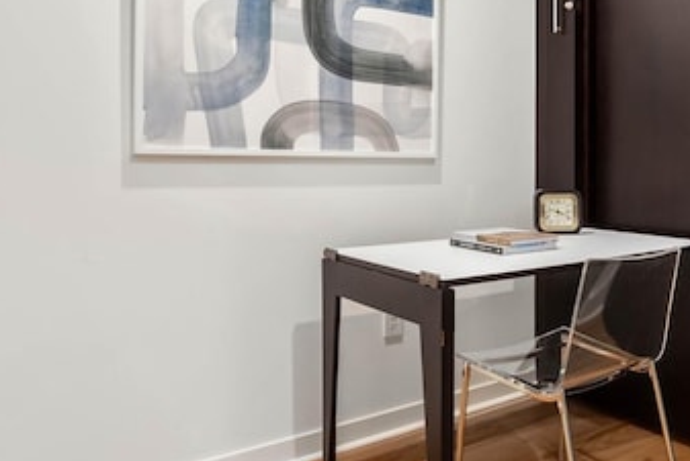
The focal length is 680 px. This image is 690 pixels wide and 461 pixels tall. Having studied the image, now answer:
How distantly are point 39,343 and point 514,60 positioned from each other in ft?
6.38

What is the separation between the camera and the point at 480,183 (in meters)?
2.67

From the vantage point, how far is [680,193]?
7.38ft

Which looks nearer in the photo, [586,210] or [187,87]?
[187,87]

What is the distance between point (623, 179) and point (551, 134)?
0.38 metres

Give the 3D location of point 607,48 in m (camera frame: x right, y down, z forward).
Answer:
(1.04, -0.72, 2.55)

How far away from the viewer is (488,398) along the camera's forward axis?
2.74 metres

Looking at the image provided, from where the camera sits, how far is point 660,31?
2.30 meters

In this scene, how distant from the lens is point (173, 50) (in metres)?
2.05

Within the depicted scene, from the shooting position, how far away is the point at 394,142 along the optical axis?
2.43m

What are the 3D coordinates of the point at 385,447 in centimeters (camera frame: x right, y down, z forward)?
(15, 76, 243)

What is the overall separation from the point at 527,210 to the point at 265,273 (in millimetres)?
1181

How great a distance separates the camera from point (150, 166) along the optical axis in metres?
2.06

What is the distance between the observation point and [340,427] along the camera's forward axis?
7.94 ft

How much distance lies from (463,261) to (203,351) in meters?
0.86

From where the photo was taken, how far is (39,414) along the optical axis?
1.97 m

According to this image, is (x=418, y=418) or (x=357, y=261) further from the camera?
(x=418, y=418)

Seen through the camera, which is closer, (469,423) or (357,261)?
(357,261)

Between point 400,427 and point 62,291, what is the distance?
1231 mm

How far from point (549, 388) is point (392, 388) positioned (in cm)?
96

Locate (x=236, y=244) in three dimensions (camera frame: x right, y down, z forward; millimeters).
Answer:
(-322, 42, 2201)
